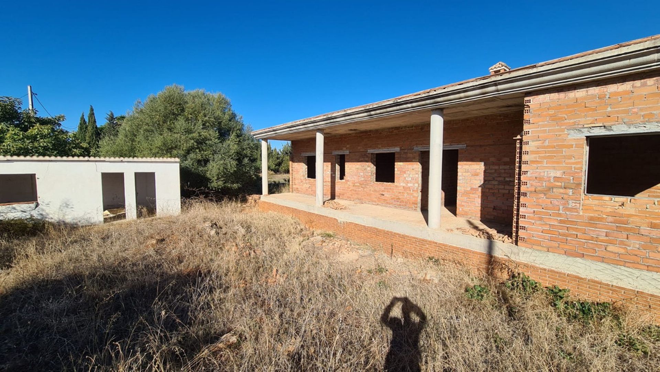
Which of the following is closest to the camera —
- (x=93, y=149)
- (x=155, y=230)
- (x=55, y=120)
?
(x=155, y=230)

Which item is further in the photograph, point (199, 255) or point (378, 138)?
point (378, 138)

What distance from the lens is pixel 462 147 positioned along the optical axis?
6867 millimetres

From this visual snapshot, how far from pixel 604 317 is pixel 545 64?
356 cm

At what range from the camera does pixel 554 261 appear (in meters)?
3.90

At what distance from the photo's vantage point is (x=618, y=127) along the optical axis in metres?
3.48

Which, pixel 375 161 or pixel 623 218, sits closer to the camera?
pixel 623 218

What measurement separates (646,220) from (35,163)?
1456 cm

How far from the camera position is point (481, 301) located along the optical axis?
12.0 ft

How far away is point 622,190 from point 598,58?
4407 millimetres

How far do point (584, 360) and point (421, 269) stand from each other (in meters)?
2.46

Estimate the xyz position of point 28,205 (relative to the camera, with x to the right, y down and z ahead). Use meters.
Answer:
(-9.65, 0.61, 8.49)

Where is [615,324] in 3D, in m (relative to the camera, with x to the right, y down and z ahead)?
(3.35, 1.62, 3.11)

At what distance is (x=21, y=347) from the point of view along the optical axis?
2.87m

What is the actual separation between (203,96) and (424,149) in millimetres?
12118

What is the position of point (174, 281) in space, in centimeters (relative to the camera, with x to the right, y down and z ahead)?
(-246, 150, 420)

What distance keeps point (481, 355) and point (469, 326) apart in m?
0.39

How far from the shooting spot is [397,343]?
2.89m

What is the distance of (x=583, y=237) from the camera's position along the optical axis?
150 inches

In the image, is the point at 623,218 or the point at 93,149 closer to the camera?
the point at 623,218

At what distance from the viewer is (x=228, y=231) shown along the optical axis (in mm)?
7027

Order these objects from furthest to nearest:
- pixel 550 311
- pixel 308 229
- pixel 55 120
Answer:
pixel 55 120 > pixel 308 229 > pixel 550 311

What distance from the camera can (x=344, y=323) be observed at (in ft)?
10.3
